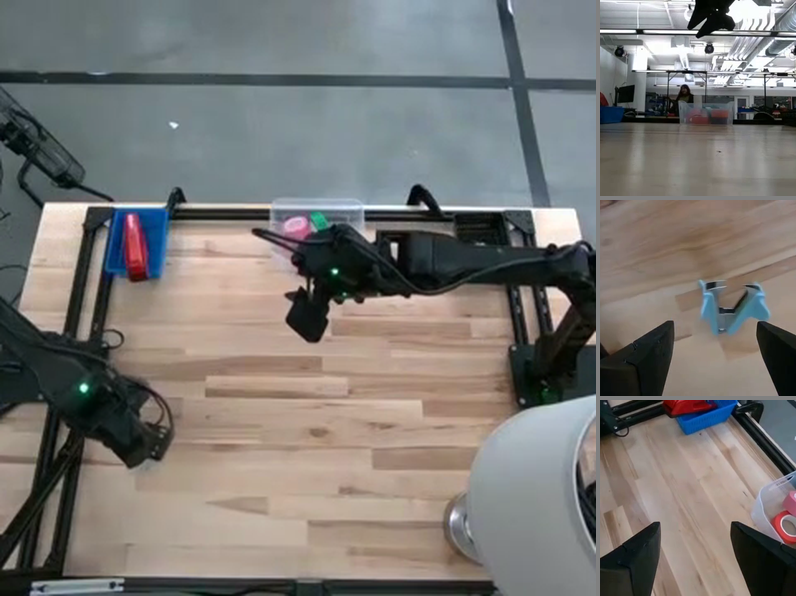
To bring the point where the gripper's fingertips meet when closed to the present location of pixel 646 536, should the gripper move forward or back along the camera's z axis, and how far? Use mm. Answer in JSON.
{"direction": "back", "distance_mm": 29}

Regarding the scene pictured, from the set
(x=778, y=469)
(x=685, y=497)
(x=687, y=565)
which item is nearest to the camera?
(x=687, y=565)

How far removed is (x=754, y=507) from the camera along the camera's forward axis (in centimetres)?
35.5

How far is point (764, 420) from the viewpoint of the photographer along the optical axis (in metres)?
1.692

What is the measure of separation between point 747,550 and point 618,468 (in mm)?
412

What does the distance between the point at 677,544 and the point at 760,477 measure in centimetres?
24.7

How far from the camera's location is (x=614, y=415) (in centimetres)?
44.7

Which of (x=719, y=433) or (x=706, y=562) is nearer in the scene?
(x=706, y=562)

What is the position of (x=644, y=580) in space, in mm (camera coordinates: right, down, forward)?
(-23, 35, 73)

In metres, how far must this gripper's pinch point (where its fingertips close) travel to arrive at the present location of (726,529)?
0.268

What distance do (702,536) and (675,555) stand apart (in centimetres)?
6.5

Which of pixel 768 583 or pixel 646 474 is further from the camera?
pixel 646 474

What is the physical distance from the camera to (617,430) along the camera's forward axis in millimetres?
443

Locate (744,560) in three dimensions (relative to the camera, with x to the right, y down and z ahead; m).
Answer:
(0.023, 0.031, 0.090)

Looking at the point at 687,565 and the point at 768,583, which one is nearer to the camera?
the point at 768,583

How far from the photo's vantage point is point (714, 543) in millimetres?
354

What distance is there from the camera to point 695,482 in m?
0.412

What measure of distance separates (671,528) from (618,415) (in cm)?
37.2

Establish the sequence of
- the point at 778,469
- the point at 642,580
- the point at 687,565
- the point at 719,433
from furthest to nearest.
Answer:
the point at 719,433, the point at 778,469, the point at 687,565, the point at 642,580

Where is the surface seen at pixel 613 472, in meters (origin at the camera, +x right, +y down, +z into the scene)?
(-0.207, -0.064, 0.414)

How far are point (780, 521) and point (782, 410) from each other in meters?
1.791

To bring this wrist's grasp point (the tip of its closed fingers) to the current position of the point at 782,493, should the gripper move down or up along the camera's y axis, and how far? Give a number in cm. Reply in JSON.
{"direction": "up", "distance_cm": 2.9}

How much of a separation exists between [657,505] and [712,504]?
12.0 centimetres

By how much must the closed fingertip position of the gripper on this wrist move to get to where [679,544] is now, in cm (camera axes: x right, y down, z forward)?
(-3.7, 7.5, 23.9)

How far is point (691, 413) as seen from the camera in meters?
0.438

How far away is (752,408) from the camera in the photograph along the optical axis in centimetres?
47.9

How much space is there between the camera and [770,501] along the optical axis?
0.397 metres
